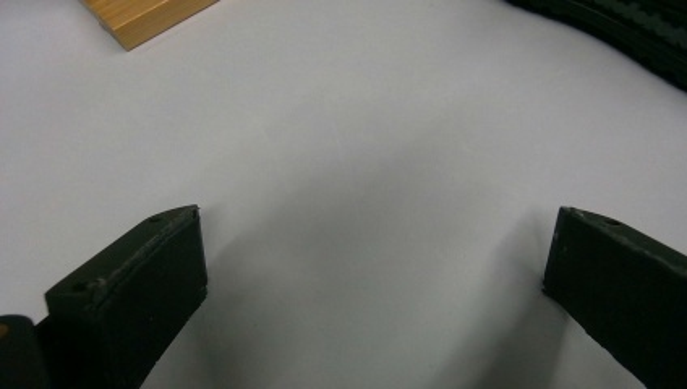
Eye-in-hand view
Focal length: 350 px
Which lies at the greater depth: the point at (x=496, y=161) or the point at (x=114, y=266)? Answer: the point at (x=496, y=161)
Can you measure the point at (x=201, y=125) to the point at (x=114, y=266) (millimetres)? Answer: 74 mm
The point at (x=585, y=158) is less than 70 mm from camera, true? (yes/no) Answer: no
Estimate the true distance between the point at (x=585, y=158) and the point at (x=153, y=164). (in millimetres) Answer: 146 mm
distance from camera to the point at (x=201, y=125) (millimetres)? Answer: 124 mm
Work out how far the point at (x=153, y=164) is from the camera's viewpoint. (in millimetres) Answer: 117 mm
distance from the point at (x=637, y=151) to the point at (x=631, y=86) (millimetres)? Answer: 29 mm
